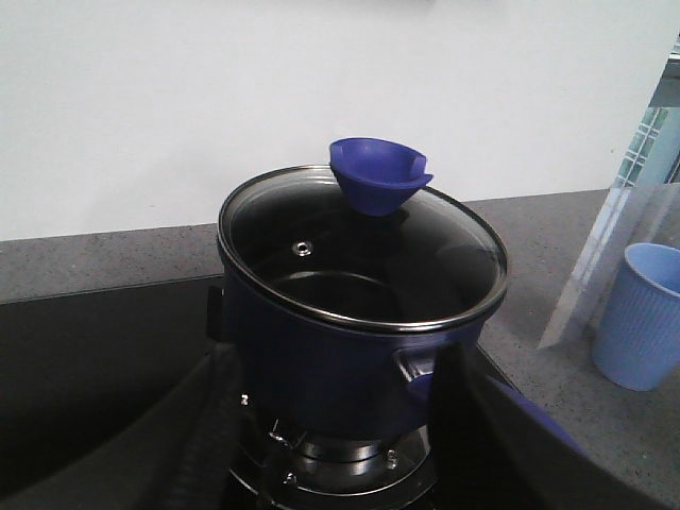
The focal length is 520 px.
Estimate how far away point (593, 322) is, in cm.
51.1
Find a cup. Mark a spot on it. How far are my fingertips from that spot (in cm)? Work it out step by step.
Where the fingertips would meet: pixel (338, 382), depth ≈ 11.6 cm
Cup: pixel (635, 350), depth ≈ 42.2 cm
Ahead = object depth - fingertip depth = 42.2 - 11.6 = 30.6 cm
Right of the fingertips ≈ 23.6 cm
Down from the fingertips ≈ 6.0 cm
Total distance = √(ahead² + right² + down²) = √(30.6² + 23.6² + 6.0²) = 39.1 cm
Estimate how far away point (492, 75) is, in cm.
61.6
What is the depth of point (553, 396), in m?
0.420
